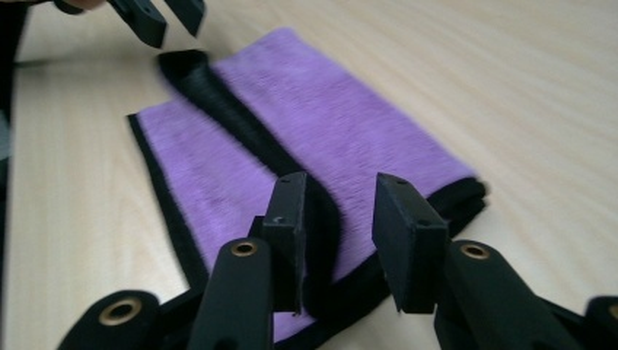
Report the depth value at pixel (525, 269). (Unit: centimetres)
15.1 centimetres

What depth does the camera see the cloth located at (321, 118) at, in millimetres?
214 millimetres

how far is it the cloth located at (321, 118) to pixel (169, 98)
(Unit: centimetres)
13.2 centimetres

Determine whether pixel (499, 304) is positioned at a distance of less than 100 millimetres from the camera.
yes

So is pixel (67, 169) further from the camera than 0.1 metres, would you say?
yes

